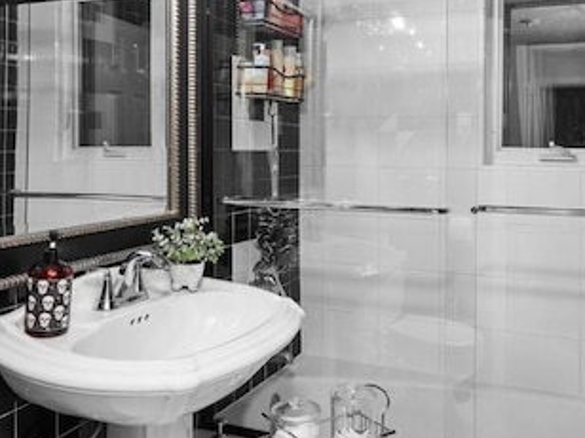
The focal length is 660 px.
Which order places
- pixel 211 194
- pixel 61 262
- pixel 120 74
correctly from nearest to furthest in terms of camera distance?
1. pixel 61 262
2. pixel 120 74
3. pixel 211 194

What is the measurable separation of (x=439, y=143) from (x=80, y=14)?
50.1 inches

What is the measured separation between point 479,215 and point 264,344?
1.26 m

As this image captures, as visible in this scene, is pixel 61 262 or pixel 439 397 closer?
pixel 61 262

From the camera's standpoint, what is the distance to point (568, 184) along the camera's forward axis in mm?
2320

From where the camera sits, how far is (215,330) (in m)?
1.63

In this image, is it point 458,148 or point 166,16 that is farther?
point 458,148

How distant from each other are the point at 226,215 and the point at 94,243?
62cm

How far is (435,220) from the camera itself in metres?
2.28

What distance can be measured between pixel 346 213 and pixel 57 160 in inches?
42.9

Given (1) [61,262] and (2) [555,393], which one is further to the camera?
(2) [555,393]

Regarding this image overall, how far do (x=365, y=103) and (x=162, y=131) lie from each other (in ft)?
2.75

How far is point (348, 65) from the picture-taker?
2448 millimetres

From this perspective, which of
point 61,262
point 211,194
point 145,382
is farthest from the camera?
point 211,194

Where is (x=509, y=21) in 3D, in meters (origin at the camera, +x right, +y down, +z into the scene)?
(0.79, -0.72, 2.34)

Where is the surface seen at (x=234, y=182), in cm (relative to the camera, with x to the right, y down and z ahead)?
(-19, -12, 224)

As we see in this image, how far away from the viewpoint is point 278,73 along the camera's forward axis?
2336 millimetres

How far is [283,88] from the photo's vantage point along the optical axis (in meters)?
2.37

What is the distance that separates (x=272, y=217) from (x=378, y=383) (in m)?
0.71

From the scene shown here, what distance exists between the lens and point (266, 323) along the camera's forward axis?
4.62ft

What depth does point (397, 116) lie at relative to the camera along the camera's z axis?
2389 mm

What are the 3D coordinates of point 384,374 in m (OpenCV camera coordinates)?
(0.34, 0.56, 2.38)

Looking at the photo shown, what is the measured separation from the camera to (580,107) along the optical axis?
2.30 m
